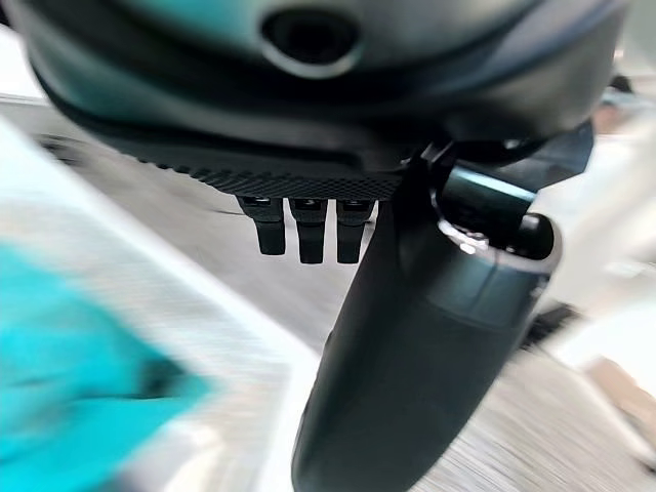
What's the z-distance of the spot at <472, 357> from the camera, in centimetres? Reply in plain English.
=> Measured from the camera, the spot at <472, 357> is 6.7 centimetres away.
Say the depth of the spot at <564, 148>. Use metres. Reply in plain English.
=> In this image, the depth of the spot at <564, 148> is roughly 0.061 metres.
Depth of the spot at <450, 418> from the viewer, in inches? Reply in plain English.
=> The spot at <450, 418> appears at a camera distance of 3.1 inches.
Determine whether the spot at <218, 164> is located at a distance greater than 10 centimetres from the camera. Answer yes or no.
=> no
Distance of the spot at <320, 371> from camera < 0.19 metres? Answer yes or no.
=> yes
